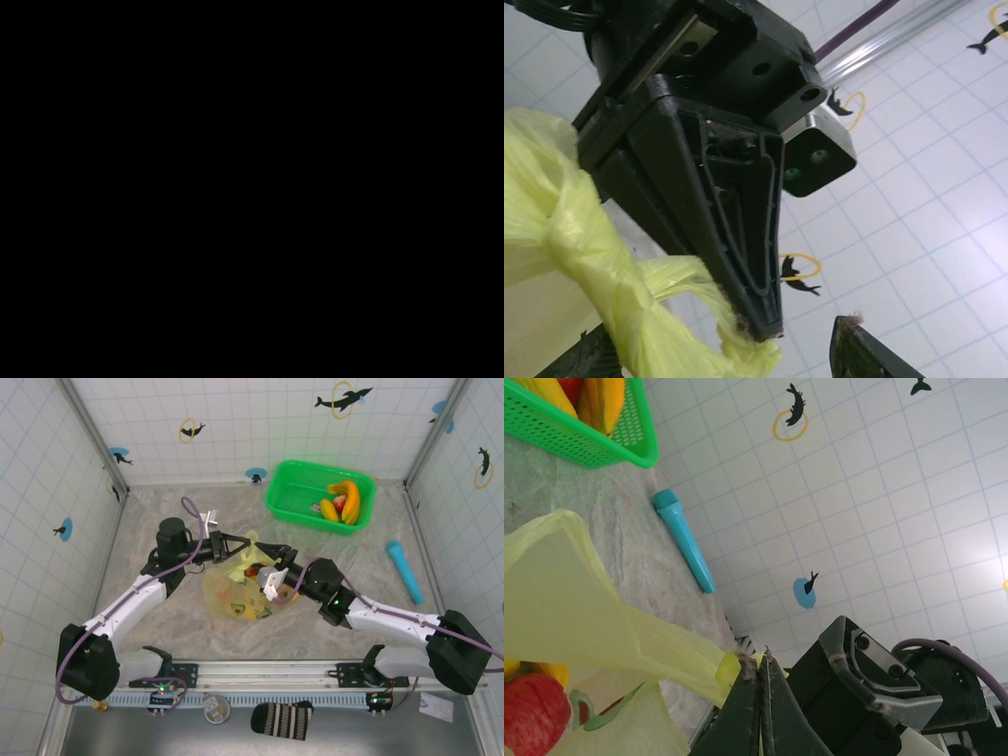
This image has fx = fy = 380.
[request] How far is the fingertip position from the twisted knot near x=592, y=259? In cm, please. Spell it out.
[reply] four centimetres
